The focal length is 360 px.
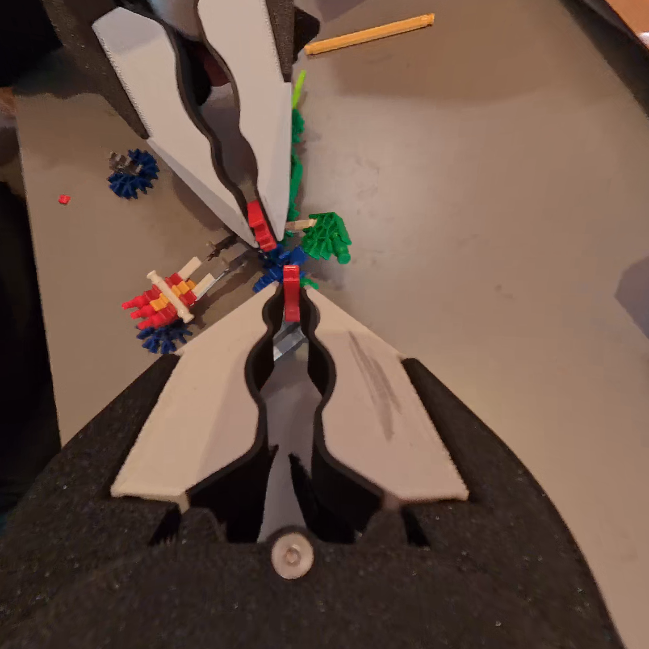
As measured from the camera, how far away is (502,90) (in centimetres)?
23.0

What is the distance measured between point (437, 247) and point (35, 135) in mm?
331

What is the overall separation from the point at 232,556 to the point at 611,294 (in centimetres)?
21.5

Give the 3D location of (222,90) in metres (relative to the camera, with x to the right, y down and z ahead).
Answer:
(-0.077, -0.173, 0.261)

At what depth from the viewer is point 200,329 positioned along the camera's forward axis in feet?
0.710

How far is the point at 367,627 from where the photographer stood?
0.045m

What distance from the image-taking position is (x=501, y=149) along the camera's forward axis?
220 mm

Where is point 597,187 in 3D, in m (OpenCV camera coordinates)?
(0.144, -0.073, 0.207)

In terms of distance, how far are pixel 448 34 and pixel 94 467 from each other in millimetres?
310

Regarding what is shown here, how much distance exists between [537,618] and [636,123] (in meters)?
0.263

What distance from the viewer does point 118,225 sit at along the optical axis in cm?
24.5

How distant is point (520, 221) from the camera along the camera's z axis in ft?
0.681

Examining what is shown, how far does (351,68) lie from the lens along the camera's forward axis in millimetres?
250

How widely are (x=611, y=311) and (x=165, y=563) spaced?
0.718 ft

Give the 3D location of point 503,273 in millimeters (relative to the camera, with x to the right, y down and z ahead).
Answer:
(94, -27, 202)

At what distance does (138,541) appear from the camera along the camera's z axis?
0.176 feet

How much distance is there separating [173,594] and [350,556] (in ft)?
0.080

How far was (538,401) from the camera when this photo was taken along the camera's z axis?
0.184 m
